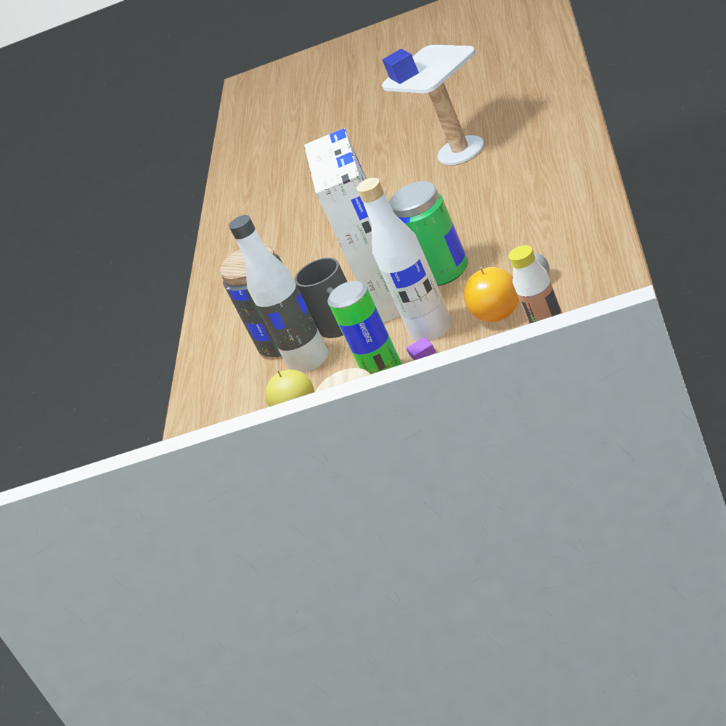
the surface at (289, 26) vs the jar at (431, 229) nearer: The jar at (431, 229).
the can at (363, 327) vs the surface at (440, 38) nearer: The can at (363, 327).
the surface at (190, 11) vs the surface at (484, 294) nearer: The surface at (484, 294).
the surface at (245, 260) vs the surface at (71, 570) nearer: The surface at (71, 570).
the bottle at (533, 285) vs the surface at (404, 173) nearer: The bottle at (533, 285).
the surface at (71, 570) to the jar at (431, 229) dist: 3 ft.
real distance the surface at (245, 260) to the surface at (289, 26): 12 ft.
